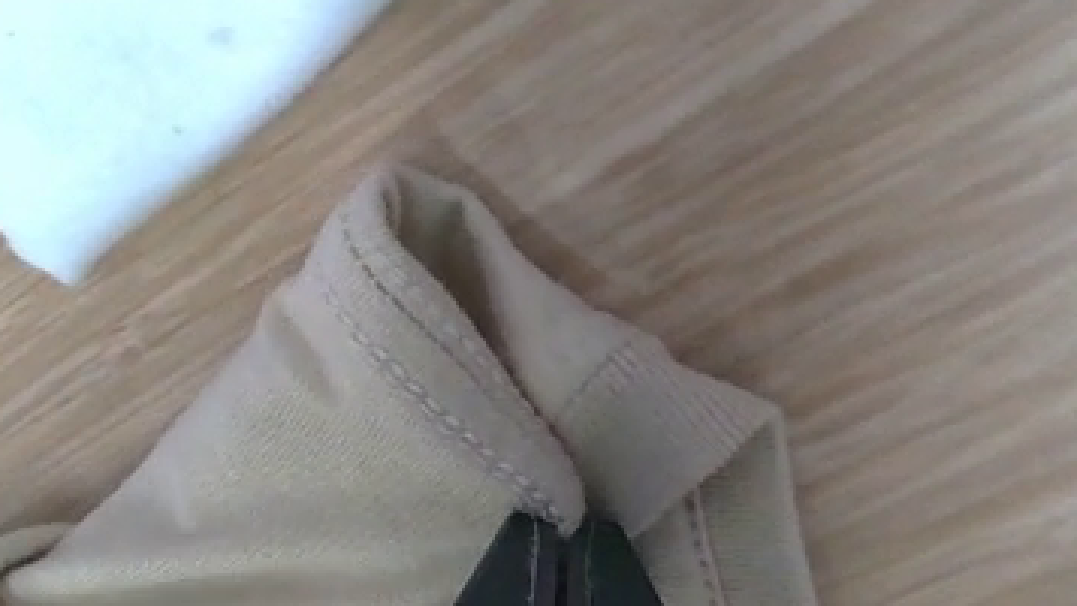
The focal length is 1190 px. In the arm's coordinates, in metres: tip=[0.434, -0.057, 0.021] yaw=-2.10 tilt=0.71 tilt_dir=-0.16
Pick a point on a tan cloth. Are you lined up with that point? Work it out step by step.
Tan cloth: pixel (417, 390)
Going straight down, the gripper lands at: (578, 539)
Error right in the picture ≈ -0.018 m
Error up in the picture ≈ 0.021 m
Picture right, in the arm's axes = (cos(yaw), sin(yaw)) = (cos(-2.10), sin(-2.10)) = (-0.505, -0.863)
Picture up, in the arm's axes = (-sin(yaw), cos(yaw)) = (0.863, -0.505)
Move = error right · picture right + error up · picture up = -0.018 · (-0.505, -0.863) + 0.021 · (0.863, -0.505) = (0.027, 0.005) m
Target = tip + move = (0.434, -0.057) + (0.027, 0.005) = (0.461, -0.052) m
Length of the move = √(0.027² + 0.005²) = 0.027 m
Lined up (within 0.02 m)? 0.027 ≥ 0.02, so no
